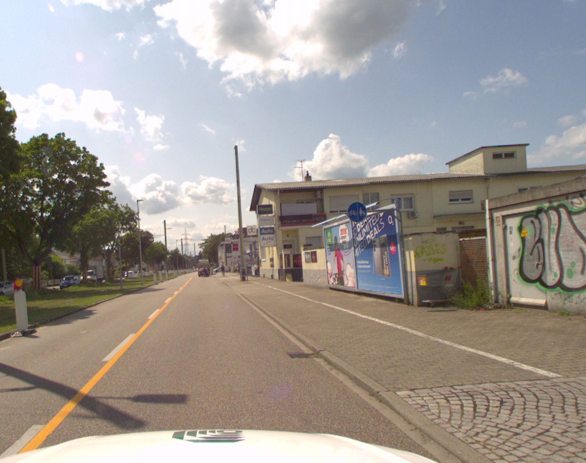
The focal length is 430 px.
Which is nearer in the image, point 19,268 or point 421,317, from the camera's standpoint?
point 421,317

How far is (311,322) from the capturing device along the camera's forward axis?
1095 cm

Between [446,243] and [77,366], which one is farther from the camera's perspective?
[446,243]

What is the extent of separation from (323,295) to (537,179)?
29824 millimetres

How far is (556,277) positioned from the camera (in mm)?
10347

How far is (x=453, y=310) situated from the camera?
11.6 m

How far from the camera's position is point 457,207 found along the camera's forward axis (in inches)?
1537

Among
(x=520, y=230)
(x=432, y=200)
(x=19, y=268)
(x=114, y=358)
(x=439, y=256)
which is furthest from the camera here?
(x=19, y=268)

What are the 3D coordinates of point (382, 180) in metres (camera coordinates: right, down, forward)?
(6.80, -4.02, 37.93)

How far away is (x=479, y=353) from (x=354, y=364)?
186 centimetres

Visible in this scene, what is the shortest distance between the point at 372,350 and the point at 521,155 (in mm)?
37902

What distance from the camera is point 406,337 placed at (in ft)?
27.6

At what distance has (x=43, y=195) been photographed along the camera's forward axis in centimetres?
3409

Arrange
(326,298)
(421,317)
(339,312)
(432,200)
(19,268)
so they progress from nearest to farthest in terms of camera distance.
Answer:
1. (421,317)
2. (339,312)
3. (326,298)
4. (432,200)
5. (19,268)

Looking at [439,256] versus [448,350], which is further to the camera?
[439,256]

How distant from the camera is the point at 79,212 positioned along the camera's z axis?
36.6m

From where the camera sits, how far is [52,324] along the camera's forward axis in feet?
40.2

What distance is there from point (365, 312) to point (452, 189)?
29.4 m

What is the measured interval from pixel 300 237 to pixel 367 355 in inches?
1107

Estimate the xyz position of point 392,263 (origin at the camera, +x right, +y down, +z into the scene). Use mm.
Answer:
(2932, 1025, 14409)

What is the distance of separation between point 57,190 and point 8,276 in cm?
1626

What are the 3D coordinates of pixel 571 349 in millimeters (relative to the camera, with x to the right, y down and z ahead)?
(3743, 1667, 6844)

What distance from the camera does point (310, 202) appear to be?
121ft
